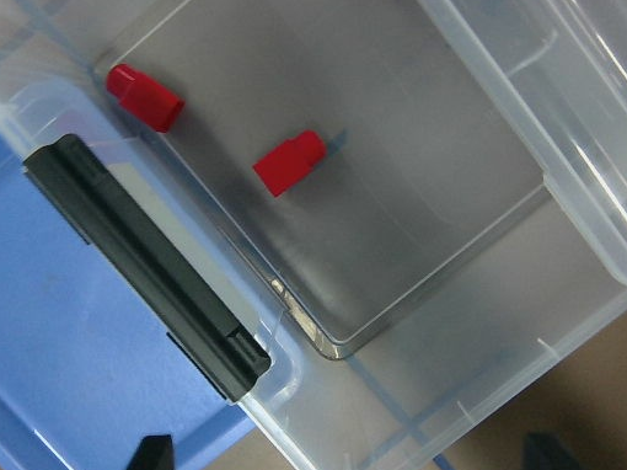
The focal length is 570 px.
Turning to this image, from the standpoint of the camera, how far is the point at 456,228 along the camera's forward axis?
403 millimetres

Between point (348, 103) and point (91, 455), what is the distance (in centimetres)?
33.1

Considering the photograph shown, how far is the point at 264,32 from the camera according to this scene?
385 mm

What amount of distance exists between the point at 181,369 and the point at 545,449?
0.338 metres

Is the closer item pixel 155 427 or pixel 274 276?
pixel 274 276

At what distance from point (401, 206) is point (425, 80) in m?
0.087

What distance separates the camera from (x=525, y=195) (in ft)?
1.309

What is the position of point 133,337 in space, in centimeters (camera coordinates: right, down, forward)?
(-13.6, 7.7, 42.8)

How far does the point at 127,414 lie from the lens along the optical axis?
0.437m

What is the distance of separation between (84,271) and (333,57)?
9.43 inches

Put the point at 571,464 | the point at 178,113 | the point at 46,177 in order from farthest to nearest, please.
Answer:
1. the point at 178,113
2. the point at 46,177
3. the point at 571,464

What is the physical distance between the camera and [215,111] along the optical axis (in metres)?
0.390

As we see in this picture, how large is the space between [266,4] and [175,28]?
2.51 inches

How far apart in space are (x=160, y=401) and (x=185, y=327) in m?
0.233

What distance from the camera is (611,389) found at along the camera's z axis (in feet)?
1.369

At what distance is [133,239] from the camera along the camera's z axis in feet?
0.746

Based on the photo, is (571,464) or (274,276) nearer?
(571,464)

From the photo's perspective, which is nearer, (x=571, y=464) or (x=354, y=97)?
(x=571, y=464)

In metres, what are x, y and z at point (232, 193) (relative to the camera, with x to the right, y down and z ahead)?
(-0.056, -0.029, 0.396)

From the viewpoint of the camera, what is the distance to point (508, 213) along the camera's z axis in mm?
401

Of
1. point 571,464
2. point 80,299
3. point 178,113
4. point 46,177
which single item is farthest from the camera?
point 80,299

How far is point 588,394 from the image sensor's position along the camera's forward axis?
0.419 metres

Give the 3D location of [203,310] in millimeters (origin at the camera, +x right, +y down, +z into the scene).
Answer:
(-45, 31, 234)
